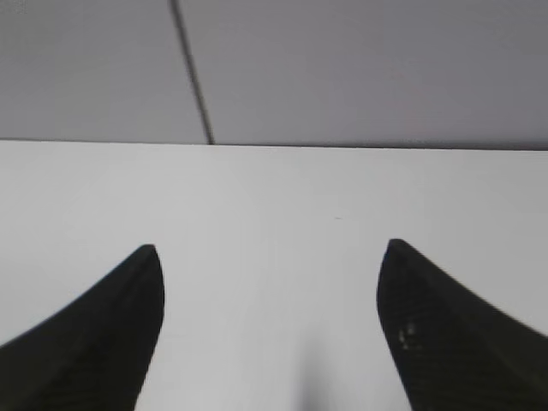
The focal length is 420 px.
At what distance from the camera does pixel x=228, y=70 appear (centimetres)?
26.2 cm
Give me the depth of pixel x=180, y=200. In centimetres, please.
29.0 cm
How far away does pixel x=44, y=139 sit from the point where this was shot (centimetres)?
33.8 cm
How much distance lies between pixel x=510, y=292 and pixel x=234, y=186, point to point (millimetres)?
180 mm
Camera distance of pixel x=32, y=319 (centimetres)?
25.2 cm
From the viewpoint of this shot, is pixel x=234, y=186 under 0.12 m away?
no
